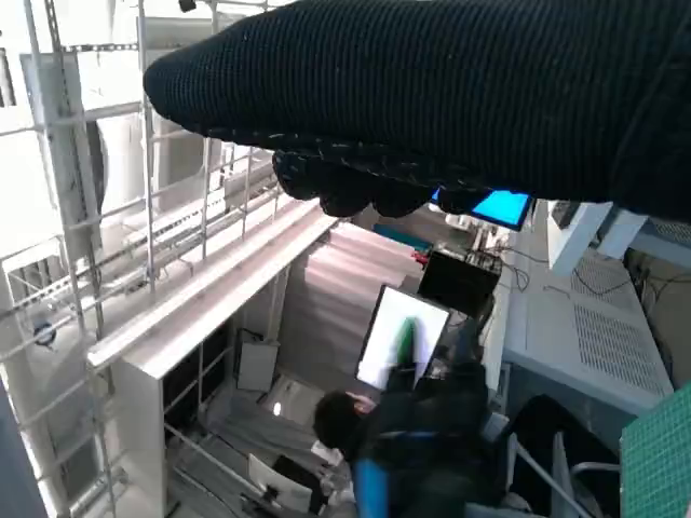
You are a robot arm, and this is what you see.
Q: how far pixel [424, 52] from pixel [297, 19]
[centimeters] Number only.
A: 2
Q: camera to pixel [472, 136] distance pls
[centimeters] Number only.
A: 6
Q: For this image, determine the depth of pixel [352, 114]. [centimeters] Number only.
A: 7
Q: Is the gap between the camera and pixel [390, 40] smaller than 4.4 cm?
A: No
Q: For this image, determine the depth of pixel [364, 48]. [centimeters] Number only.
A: 6
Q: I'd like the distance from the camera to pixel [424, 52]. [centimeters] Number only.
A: 6
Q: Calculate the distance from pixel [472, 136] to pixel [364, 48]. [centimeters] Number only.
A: 2
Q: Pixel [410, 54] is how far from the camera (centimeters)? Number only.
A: 6
